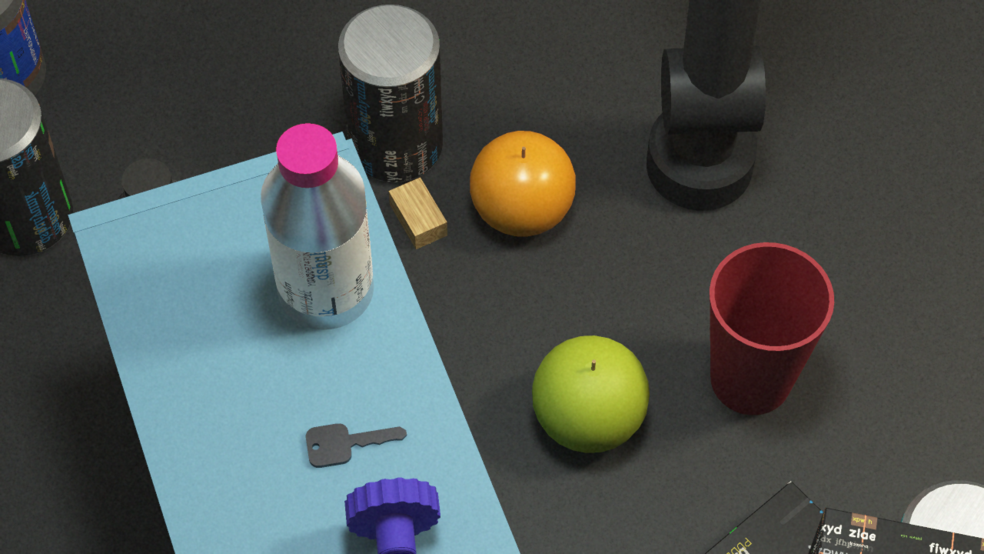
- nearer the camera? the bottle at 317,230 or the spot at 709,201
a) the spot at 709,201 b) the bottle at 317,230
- b) the bottle at 317,230
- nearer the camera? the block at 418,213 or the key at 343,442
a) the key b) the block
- a) the key
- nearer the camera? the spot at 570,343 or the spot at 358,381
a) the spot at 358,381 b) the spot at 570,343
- a) the spot at 358,381
